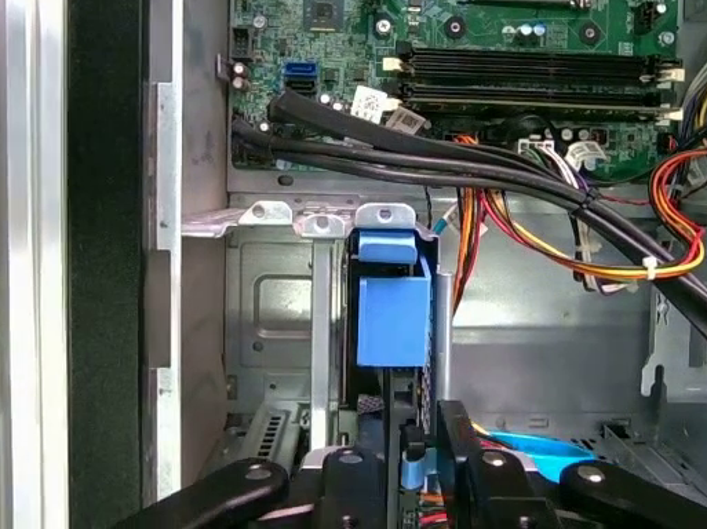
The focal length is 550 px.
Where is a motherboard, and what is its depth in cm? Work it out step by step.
Location: (492, 4)
Edge pixels: (232, 19), (677, 23)
Size in pixels = sqrt((677 - 232)**2 + (23 - 19)**2) = 445 px
Real size ~ 24.4 cm
Depth = focal length * real size / size in pixels = 550 * 24.4 / 445 = 30.2 cm
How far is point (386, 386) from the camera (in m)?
0.16
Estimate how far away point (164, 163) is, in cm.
14.3
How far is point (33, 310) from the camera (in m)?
0.31
